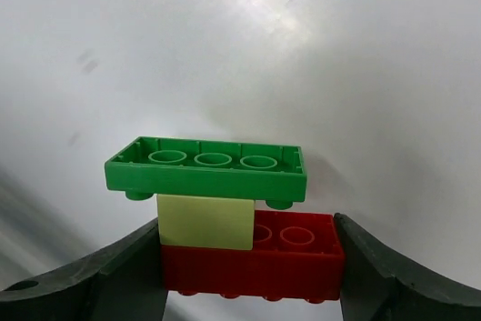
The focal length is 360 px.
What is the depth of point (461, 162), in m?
0.163
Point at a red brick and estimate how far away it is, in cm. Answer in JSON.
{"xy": [278, 256], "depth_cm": 12.0}
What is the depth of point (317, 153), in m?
0.168
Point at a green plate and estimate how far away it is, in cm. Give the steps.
Location: (207, 165)
Edges: (104, 165), (307, 178)
Apparent size = sqrt((307 - 104)^2 + (178 - 165)^2) = 203 px
True size: about 6.2 cm
Depth = focal length * true size / apparent size = 360 * 6.2 / 203 = 11.0 cm
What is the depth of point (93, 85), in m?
0.170
